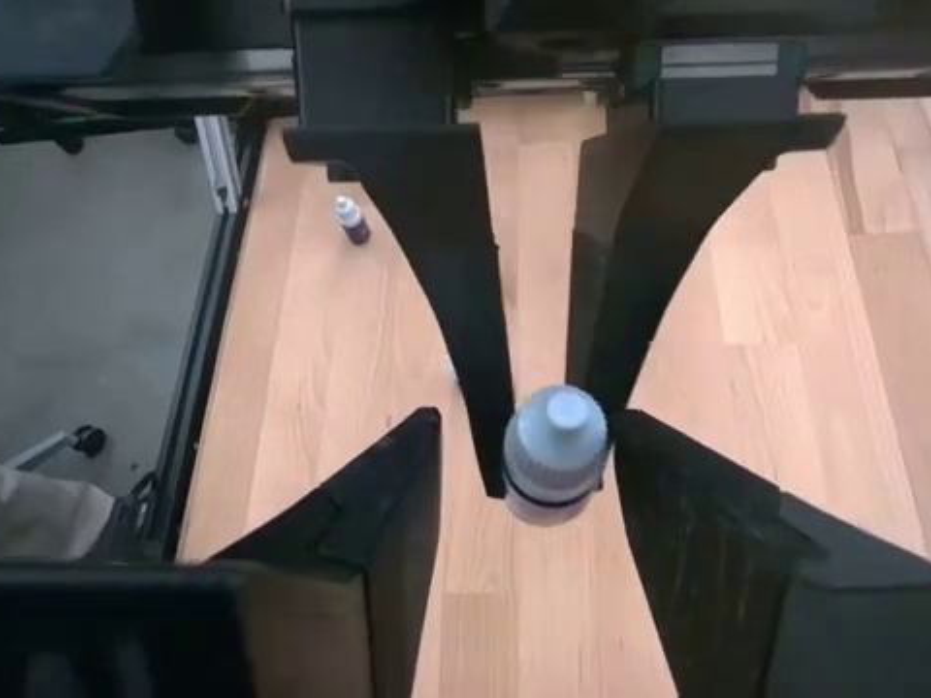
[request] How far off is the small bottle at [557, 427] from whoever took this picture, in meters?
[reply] Approx. 0.092 meters.
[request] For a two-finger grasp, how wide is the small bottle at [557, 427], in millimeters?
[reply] Approx. 16 millimeters.
